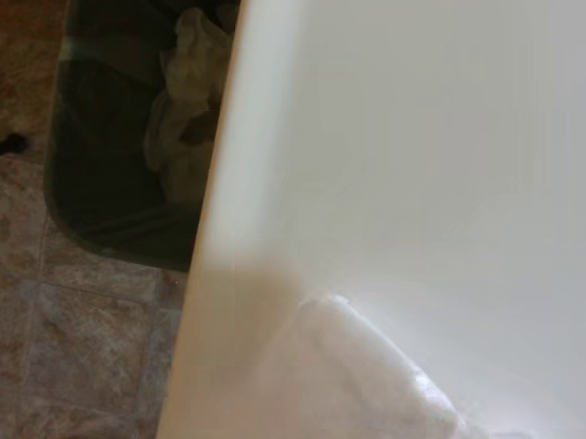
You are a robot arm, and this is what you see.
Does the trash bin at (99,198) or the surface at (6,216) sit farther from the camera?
It's the surface at (6,216).
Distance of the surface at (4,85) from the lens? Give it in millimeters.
Approximately 1016 millimeters.
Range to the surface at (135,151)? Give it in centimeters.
It's 79.7 centimeters away.
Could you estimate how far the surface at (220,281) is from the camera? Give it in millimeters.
Its depth is about 167 millimeters.
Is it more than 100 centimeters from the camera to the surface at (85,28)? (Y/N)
N
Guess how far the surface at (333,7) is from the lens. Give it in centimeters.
I'd estimate 15.4 centimeters.
